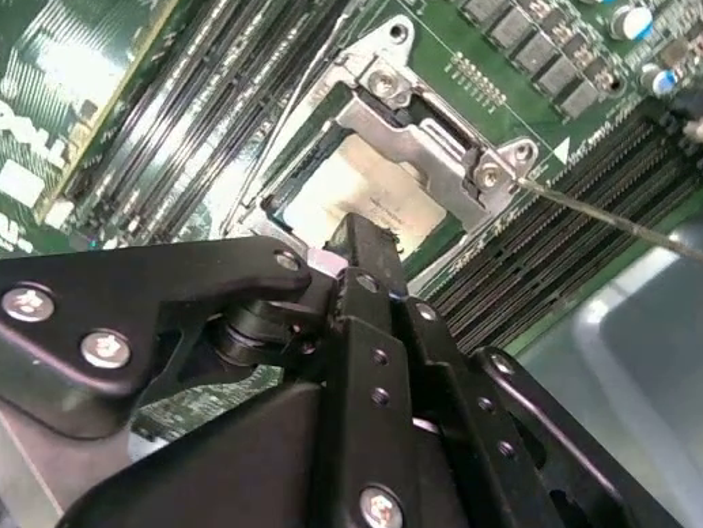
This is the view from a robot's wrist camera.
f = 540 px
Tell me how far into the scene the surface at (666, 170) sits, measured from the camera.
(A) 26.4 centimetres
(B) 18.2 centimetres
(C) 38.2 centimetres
(B)
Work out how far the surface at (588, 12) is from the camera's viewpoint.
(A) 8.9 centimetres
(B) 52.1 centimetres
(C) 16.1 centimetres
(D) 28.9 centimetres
(C)
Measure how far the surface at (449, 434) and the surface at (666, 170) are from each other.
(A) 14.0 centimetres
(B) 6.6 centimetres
(A)
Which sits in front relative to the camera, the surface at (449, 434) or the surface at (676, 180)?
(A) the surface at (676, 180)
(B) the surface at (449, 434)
(B)
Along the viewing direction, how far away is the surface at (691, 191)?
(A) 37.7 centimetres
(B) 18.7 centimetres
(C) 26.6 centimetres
(B)
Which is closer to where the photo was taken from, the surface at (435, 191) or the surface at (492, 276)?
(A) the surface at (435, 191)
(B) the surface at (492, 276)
(A)
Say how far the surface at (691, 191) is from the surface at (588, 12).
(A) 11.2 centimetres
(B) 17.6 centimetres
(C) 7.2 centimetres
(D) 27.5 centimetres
(C)
